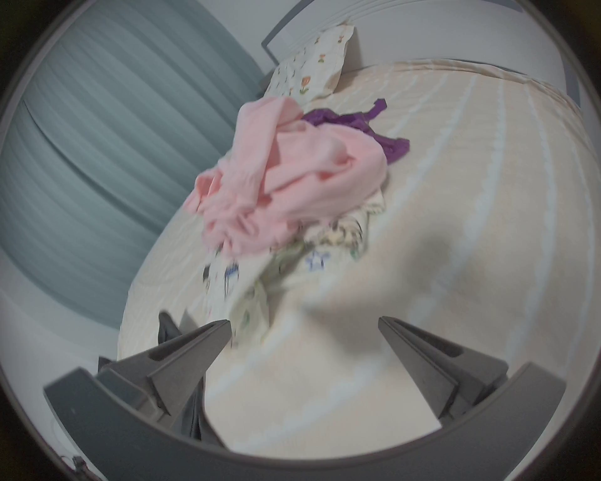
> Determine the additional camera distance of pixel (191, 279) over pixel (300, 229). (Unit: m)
0.147
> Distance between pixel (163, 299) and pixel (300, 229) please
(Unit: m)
0.450
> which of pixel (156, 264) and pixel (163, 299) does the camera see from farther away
pixel (156, 264)
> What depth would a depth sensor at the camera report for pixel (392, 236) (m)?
0.135
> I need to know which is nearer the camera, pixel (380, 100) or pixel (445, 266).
pixel (445, 266)
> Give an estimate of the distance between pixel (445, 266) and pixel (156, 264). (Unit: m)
0.907
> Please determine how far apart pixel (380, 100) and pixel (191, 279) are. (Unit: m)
0.554
